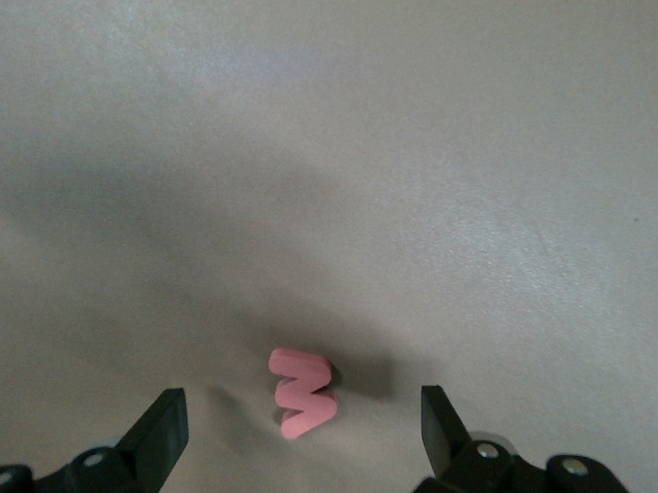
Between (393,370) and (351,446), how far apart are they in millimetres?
38

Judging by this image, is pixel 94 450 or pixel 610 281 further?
pixel 610 281

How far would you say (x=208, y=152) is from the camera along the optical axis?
15.9cm

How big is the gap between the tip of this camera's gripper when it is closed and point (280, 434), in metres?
0.02

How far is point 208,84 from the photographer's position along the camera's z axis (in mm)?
157

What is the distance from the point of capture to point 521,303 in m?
0.16

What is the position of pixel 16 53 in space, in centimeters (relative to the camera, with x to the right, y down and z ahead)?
(-12.4, -7.7, 15.6)

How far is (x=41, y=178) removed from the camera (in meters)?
0.16

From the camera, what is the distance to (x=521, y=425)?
169 millimetres

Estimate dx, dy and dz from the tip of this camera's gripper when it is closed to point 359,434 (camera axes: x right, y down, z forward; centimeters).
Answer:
(2.3, 2.0, 0.6)

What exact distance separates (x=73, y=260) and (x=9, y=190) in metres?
0.04

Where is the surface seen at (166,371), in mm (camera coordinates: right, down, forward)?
(-70, 52, 167)

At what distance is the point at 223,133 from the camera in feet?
0.52

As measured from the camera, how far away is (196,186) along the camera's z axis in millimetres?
160

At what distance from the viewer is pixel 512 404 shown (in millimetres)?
168

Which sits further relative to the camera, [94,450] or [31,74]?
[31,74]

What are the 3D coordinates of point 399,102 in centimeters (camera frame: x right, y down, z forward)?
(2.7, -5.8, 15.7)

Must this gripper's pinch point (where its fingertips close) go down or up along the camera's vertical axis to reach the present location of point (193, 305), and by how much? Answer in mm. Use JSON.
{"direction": "up", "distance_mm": 36}

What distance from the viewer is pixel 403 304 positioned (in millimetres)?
164

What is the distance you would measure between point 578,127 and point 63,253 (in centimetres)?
21.6

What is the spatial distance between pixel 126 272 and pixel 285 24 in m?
0.12

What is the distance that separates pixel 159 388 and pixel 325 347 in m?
0.07

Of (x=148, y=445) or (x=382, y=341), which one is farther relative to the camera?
(x=382, y=341)

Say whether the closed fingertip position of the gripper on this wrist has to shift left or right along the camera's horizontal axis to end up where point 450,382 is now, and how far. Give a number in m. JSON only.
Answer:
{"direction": "right", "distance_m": 0.061}

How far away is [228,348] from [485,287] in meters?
0.11
